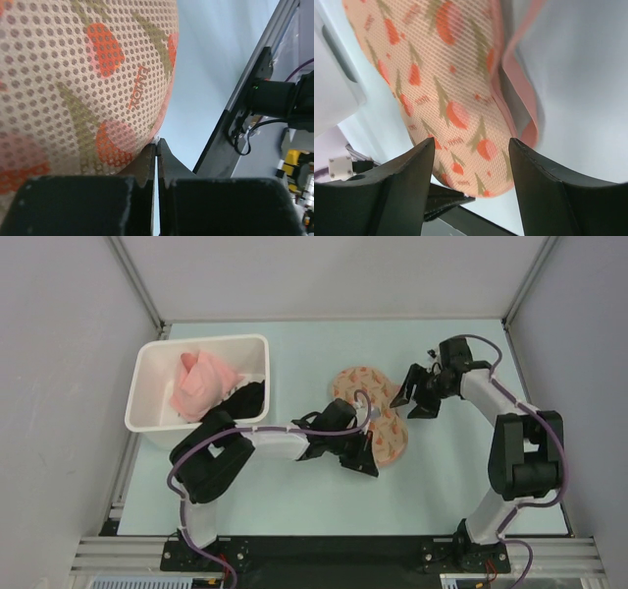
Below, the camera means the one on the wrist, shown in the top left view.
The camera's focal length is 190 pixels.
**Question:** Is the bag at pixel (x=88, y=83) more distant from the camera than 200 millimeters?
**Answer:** No

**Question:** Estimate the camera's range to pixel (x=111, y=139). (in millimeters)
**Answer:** The camera is 108 millimeters from pixel (x=111, y=139).

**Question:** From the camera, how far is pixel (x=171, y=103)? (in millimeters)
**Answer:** I'd say 211 millimeters.

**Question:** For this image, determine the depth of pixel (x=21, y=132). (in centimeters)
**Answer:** Approximately 8 centimeters.

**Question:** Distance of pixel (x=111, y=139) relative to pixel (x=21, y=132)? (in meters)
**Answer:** About 0.04 meters apart.

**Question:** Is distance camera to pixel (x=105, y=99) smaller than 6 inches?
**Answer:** Yes

